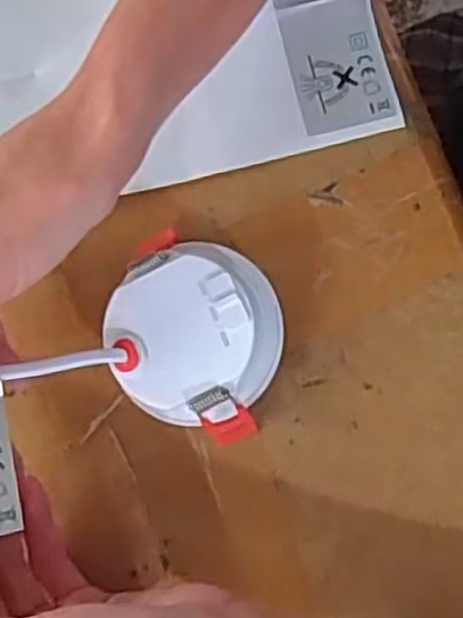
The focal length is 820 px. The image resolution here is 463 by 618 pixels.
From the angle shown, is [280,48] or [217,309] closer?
[217,309]

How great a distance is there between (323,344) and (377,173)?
78 millimetres

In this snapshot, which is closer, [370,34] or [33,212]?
[33,212]

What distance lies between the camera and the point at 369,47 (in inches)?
13.98

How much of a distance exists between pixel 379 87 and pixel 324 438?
0.504 ft

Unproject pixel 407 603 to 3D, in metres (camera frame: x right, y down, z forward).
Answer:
(0.070, 0.116, 0.319)

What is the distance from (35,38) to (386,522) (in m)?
0.258

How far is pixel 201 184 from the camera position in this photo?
1.155 ft

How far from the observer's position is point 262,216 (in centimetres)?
34.9

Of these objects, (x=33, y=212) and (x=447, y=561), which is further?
(x=447, y=561)

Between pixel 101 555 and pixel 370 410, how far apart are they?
0.122 m

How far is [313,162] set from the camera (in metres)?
0.350

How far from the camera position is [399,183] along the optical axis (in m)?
0.346

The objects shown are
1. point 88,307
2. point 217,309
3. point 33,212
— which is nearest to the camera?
point 33,212

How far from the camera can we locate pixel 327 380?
0.335 metres

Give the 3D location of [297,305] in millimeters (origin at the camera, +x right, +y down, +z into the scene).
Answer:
(28, -1, 339)

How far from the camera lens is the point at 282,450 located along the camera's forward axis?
33.1cm

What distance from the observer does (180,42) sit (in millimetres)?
282

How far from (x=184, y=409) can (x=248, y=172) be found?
0.354ft

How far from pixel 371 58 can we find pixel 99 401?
0.188 metres

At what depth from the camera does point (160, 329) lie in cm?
31.5

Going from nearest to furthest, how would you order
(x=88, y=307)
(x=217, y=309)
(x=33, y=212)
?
(x=33, y=212)
(x=217, y=309)
(x=88, y=307)

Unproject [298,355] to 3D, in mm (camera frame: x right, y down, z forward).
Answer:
(28, 19, 336)
